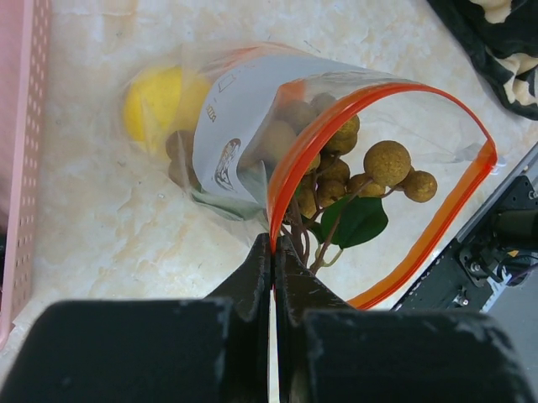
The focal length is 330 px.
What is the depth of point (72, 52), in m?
0.29
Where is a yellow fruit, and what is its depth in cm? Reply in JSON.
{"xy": [154, 111], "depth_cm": 29.8}
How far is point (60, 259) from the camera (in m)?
0.29
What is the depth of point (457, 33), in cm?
47.2
